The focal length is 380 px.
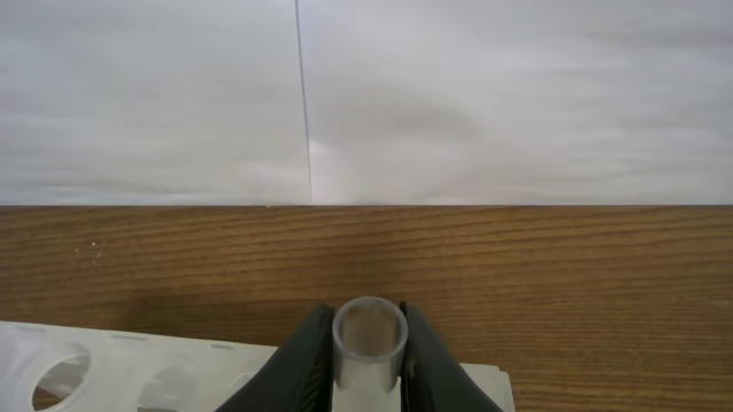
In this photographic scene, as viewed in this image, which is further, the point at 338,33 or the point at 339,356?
the point at 338,33

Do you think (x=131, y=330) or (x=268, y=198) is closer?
(x=131, y=330)

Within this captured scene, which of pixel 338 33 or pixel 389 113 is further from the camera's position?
pixel 389 113

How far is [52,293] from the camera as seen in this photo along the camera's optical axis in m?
0.234

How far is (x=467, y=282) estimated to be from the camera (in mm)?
251

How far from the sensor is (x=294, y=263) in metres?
0.256

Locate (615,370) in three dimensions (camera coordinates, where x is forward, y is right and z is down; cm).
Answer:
(21.3, 14.3, 9.2)

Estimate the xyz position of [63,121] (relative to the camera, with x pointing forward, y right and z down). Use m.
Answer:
(0.234, -0.189, -0.055)

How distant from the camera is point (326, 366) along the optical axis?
0.239ft

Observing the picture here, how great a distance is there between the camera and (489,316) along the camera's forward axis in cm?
23.3

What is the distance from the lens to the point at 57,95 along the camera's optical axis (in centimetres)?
22.1

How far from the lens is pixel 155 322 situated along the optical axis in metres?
0.223

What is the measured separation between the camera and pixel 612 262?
0.872 feet

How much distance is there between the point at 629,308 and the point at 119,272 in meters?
0.334

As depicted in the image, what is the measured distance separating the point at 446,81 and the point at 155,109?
17.9 centimetres

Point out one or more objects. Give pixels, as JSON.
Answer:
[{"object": "clear test tube", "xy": [369, 332]}, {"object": "white test tube rack", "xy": [126, 366]}]

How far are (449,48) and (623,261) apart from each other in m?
0.196

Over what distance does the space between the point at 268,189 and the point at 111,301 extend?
4.83 inches
